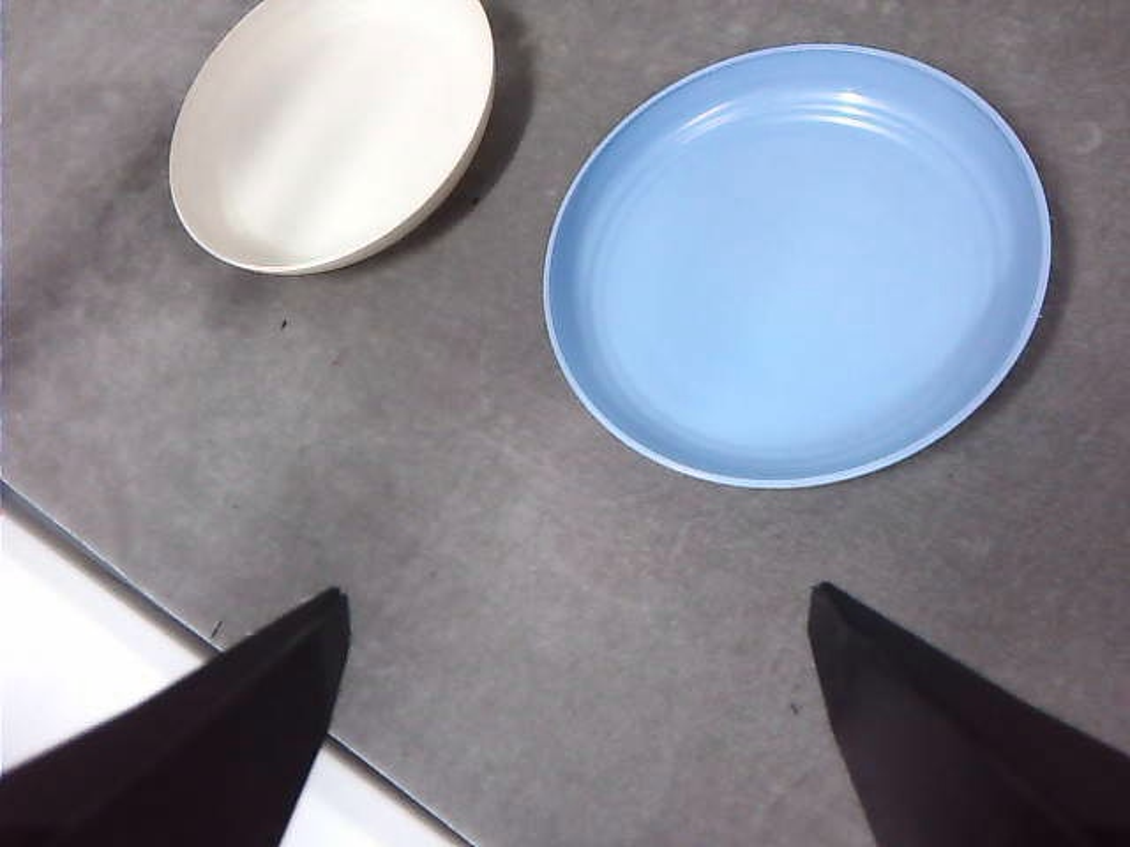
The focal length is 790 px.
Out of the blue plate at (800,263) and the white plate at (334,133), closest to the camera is the blue plate.
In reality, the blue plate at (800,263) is 0.20 m wide.
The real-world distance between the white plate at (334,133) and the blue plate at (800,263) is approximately 0.27 m.
